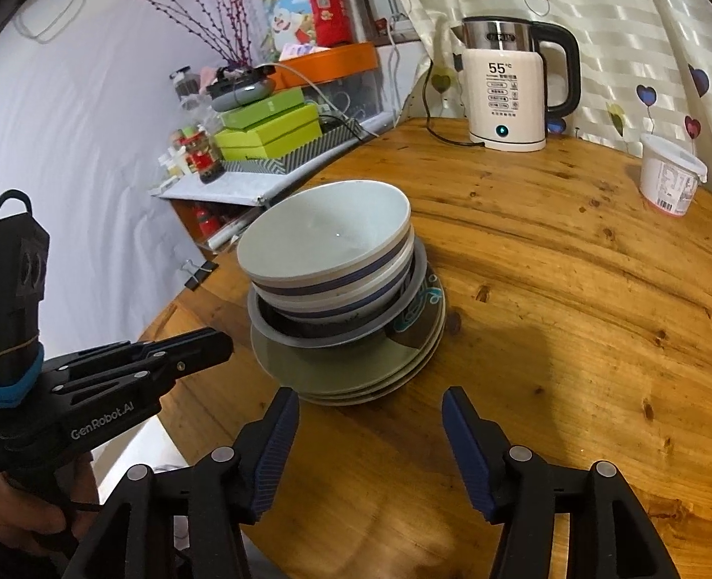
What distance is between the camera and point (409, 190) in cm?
39.0

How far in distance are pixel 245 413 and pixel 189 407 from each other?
0.218ft

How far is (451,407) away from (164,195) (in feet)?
3.485

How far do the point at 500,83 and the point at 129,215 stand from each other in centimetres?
114.0

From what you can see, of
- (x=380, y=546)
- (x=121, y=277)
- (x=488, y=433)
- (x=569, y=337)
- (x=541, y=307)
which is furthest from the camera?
(x=121, y=277)

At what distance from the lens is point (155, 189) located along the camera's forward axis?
875 millimetres

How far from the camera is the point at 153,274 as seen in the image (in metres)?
0.994

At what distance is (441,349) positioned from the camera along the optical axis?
0.216m

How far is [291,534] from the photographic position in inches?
5.71

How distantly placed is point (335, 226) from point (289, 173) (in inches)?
15.77

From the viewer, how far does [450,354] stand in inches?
8.32

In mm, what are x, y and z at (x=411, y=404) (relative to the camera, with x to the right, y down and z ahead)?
(37, 76, 193)

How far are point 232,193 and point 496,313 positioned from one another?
546 mm

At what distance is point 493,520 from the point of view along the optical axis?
0.187 feet

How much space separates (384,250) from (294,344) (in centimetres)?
7.4

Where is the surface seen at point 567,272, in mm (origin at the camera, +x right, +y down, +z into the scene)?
(192, -19, 232)

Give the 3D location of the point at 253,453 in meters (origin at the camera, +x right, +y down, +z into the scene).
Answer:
(-0.030, 0.047, 0.077)

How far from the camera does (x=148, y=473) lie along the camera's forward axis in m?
0.061

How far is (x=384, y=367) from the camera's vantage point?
182 millimetres

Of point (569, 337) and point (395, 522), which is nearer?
point (395, 522)

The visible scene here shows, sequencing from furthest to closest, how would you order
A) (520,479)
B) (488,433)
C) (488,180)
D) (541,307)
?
(488,180), (541,307), (488,433), (520,479)

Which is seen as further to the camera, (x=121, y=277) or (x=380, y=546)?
(x=121, y=277)

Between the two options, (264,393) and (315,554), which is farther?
(264,393)
